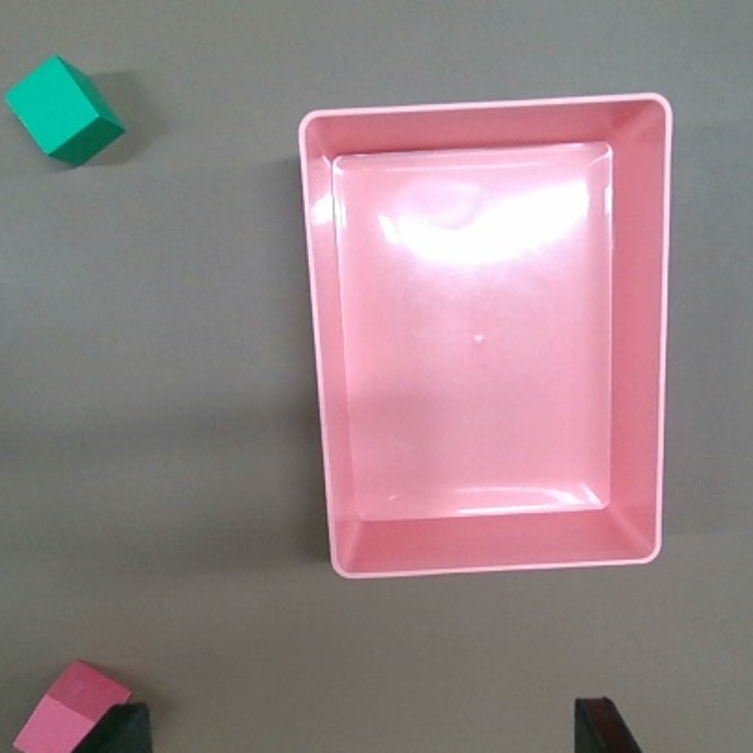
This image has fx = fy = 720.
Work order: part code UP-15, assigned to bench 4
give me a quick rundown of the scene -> An empty pink rectangular bin sits on a plain grey surface, seen from above. There's a green block at the upper left and a pink block at the lower left. Two dark gripper fingertips show along the bottom edge.
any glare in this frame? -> Yes, there's a bright reflection on the shiny floor of the bin.
How close are the fingertips to the pink bin at column 482, row 560, distance-wise? -> The gap between the jaw tips and the pink bin at column 482, row 560 is about 37.7 centimeters.
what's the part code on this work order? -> UP-15
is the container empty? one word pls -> Yes
